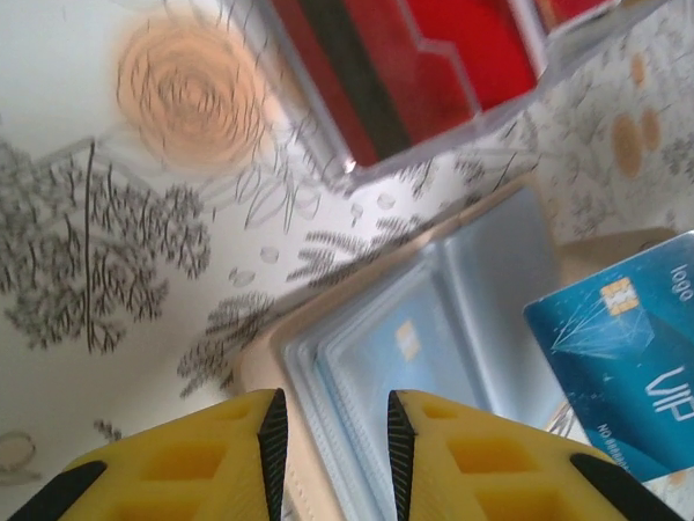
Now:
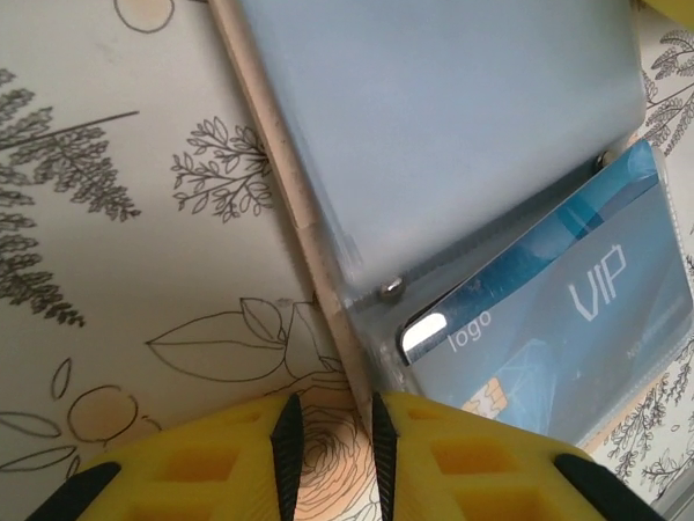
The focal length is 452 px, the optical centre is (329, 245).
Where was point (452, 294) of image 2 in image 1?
moved
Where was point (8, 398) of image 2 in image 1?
out of view
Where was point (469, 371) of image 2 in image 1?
out of view
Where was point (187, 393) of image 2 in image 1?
out of view
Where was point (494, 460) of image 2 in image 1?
on the gripper
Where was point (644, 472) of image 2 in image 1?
out of view
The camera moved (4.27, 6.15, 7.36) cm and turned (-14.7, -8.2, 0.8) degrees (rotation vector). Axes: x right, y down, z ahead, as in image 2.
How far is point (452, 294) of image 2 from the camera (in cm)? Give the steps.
In image 1: it moved, so can't triangulate
Depth ≈ 9.0 cm
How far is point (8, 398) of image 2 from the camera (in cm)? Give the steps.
In image 1: out of view, so can't triangulate
Depth ≈ 6.9 cm
